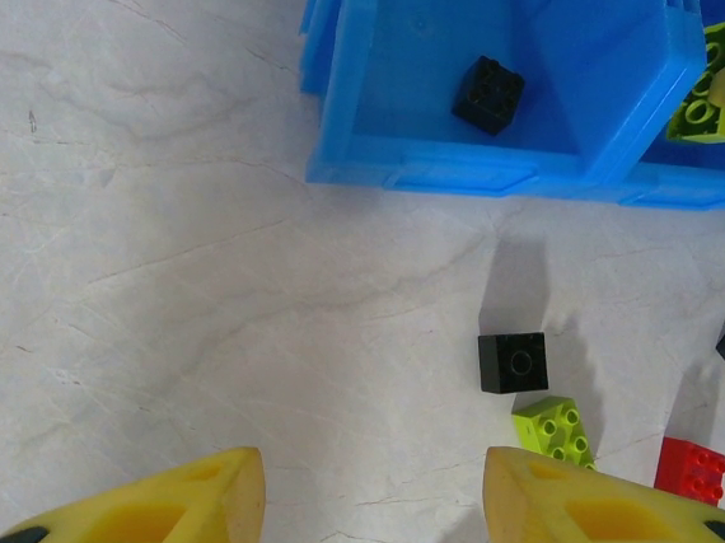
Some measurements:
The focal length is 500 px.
- Is the statement 'the lime green six-stud brick at <547, 425> is to the left of the gripper, as the camera sees it' true or false?
- false
- Measuring sideways from the blue bin at <607, 52>, which edge of the frame, right or left, could a ruler reach in the shortest distance?
- right
- Is the claim 'the lime green six-stud brick at <547, 425> is not on the right side of the photo' correct?
- no
- Suppose a haze effect is added that grows stronger toward the bottom of the picture; which of the black cube brick at <491, 90> or the lime green six-stud brick at <547, 425> looks hazier?
- the lime green six-stud brick
- From which side should air be blown at the blue bin at <607, 52> to move it toward the photo's middle, left or right?
- right
